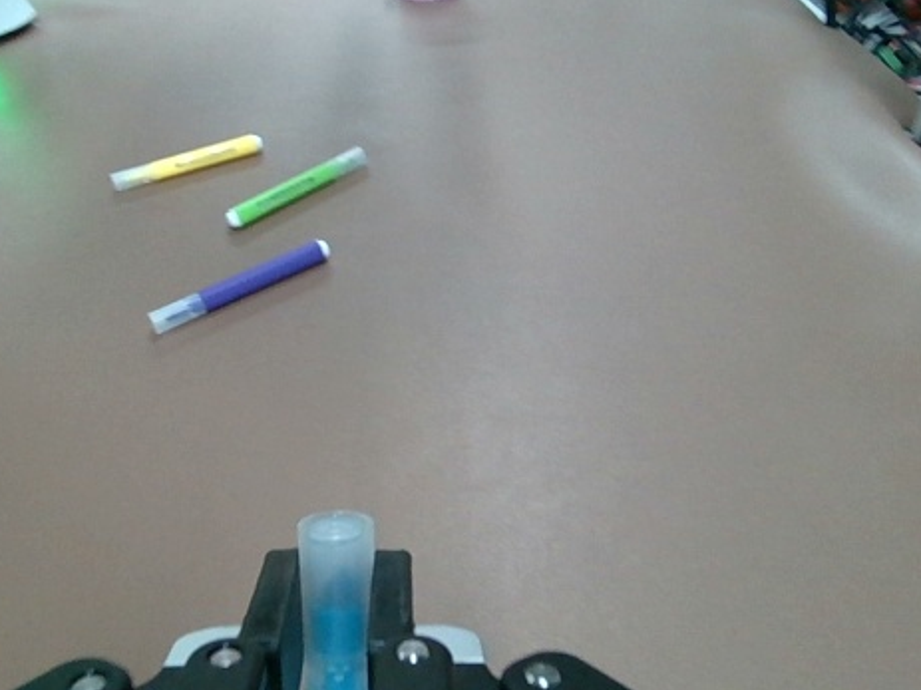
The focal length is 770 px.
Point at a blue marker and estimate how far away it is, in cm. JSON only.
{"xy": [315, 251], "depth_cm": 54.1}
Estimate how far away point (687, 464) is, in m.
0.385
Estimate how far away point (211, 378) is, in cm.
46.8
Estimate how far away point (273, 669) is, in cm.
12.3
